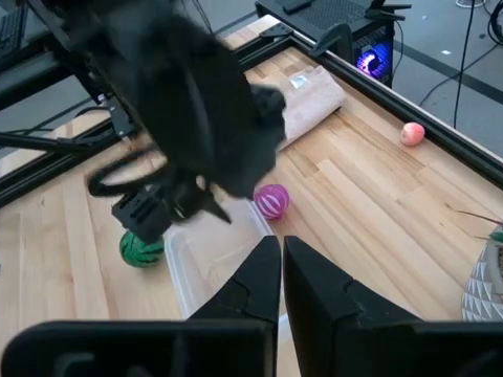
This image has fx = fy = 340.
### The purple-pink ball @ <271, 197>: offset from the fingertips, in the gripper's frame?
0.014 m right; 0.114 m down; 0.334 m forward

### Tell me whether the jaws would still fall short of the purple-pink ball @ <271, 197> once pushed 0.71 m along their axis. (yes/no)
no

